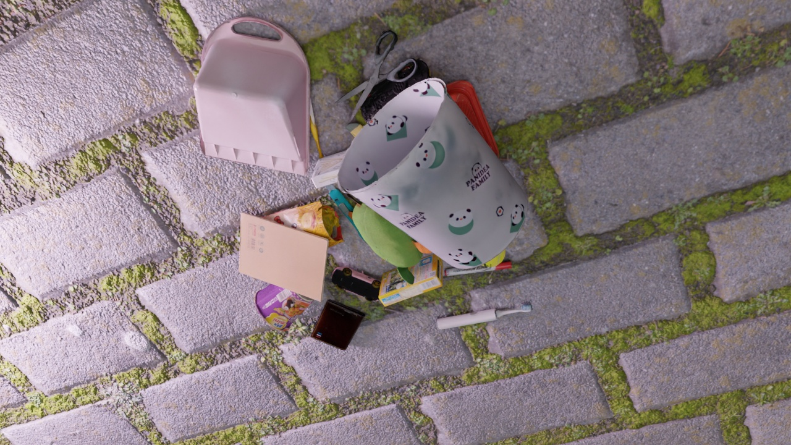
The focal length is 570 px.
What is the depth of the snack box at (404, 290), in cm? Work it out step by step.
Edge pixels: (379, 291), (443, 268)
Actual size across the view ≈ 14.7 cm
Size in pixels = √((443 − 379)² + (291 − 268)²) = 68 px
Distance from the camera = focal length × actual size / size in pixels = 570 × 14.7 / 68 = 123.2 cm
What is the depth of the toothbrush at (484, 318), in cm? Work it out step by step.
Edge pixels: (436, 324), (532, 307)
Actual size across the view ≈ 22.2 cm
Size in pixels = √((532 − 436)² + (324 − 307)²) = 97 px
Distance from the camera = focal length × actual size / size in pixels = 570 × 22.2 / 97 = 130.5 cm
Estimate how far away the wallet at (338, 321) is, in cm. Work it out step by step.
Edge pixels: (346, 305), (328, 344)
Actual size across the view ≈ 10.2 cm
Size in pixels = √((346 − 328)² + (344 − 305)²) = 43 px
Distance from the camera = focal length × actual size / size in pixels = 570 × 10.2 / 43 = 135.2 cm
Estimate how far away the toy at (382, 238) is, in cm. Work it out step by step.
Edge pixels: (352, 208), (414, 265)
Actual size across the view ≈ 16.3 cm
Size in pixels = √((414 − 352)² + (265 − 208)²) = 84 px
Distance from the camera = focal length × actual size / size in pixels = 570 × 16.3 / 84 = 110.6 cm
